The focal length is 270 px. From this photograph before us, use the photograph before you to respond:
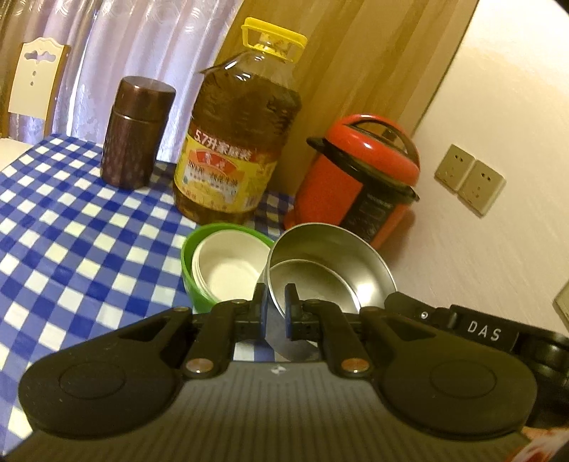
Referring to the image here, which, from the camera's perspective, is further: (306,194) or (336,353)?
(306,194)

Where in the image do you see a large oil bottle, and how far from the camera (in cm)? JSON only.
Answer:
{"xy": [231, 142], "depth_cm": 36.5}

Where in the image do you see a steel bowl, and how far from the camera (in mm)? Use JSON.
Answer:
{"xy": [331, 270], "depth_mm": 227}

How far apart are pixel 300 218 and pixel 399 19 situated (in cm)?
51.2

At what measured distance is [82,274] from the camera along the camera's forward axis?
260 millimetres

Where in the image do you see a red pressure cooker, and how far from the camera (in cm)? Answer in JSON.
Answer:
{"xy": [359, 178], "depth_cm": 40.3}

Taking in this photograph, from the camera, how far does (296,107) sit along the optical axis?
0.390m

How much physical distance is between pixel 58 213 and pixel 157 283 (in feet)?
0.667

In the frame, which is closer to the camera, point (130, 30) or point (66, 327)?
point (66, 327)

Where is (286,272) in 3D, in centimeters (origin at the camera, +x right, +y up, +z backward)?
(0.7, -3.8, -21.2)

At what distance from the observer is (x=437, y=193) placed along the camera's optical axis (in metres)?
0.497

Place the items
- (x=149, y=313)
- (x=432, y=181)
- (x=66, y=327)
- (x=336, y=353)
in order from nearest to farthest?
(x=336, y=353)
(x=66, y=327)
(x=149, y=313)
(x=432, y=181)

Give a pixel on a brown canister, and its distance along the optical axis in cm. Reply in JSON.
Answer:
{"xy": [135, 132], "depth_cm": 38.3}

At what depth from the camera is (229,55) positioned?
0.439 m

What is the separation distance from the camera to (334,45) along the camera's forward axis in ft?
1.481

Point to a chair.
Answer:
(36,78)

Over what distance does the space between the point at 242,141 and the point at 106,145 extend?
0.255 metres

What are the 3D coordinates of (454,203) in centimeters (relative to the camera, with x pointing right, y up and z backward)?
(35.5, 4.4, -44.8)

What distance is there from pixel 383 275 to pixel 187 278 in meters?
0.182

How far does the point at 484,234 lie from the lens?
0.369 metres

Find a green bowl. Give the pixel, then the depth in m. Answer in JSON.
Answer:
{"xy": [187, 266], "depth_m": 0.271}

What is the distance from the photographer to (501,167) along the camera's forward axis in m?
0.352

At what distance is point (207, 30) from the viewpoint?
38.96 inches
